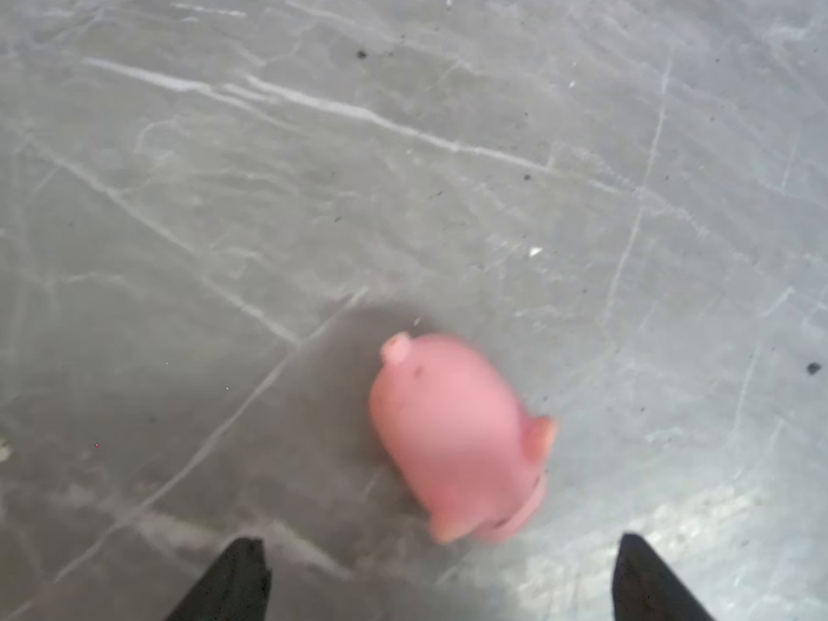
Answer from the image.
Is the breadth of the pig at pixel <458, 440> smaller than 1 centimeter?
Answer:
no
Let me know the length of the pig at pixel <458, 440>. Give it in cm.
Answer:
4.5
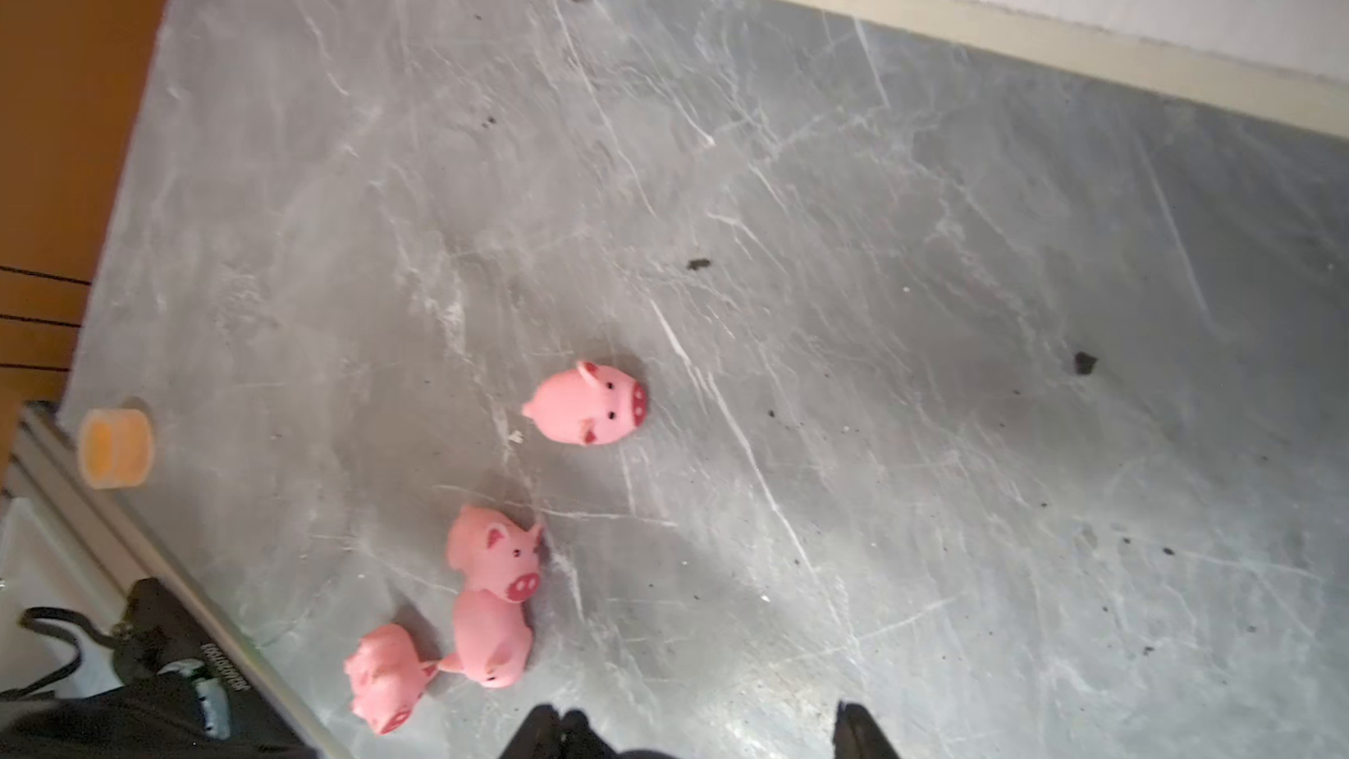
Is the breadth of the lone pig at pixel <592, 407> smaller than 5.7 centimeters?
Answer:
yes
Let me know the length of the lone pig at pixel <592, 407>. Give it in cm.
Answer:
4.8
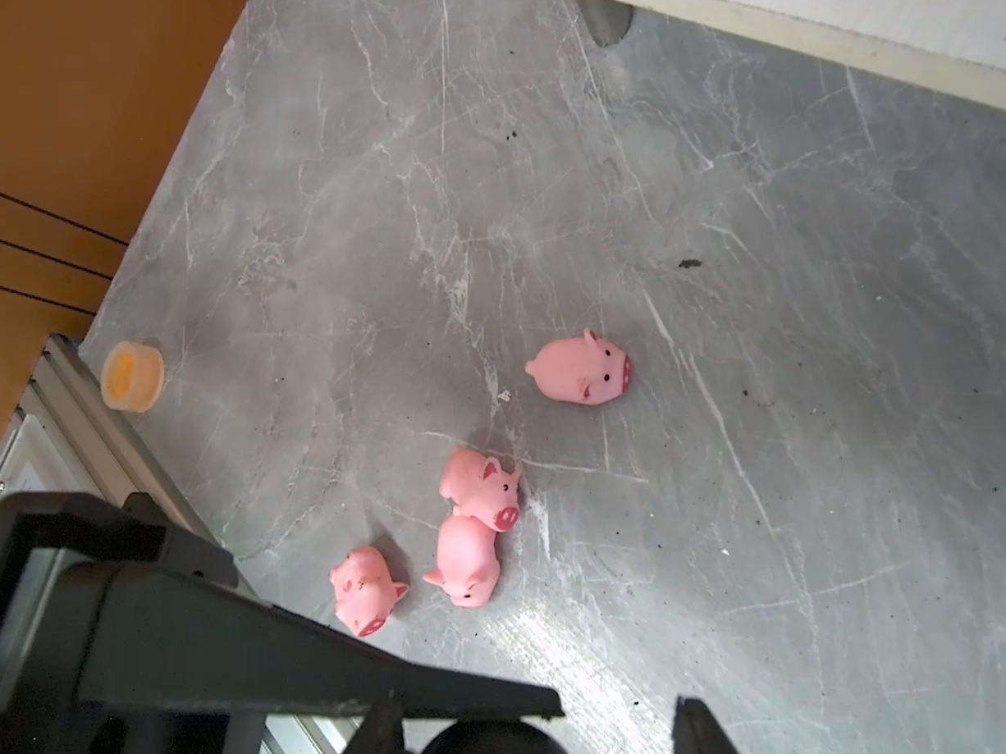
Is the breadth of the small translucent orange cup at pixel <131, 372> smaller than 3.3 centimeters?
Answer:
no
